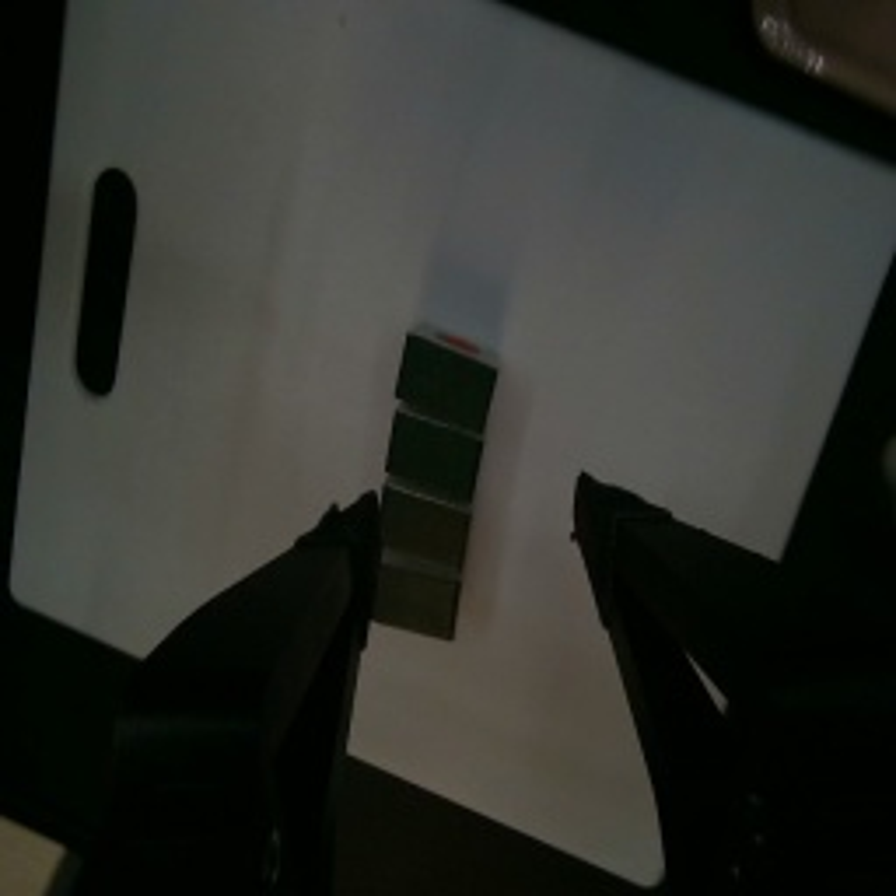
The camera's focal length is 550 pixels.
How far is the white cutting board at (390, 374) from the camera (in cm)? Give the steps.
True size: about 33.1 cm
Edges: (47, 243), (786, 526)
Size in pixels = sqrt((786 - 47)^2 + (526 - 243)^2) = 791 px
Depth = focal length * true size / size in pixels = 550 * 33.1 / 791 = 23.0 cm
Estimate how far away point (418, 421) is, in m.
0.202
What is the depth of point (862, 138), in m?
0.205
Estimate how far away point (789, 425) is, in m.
0.223
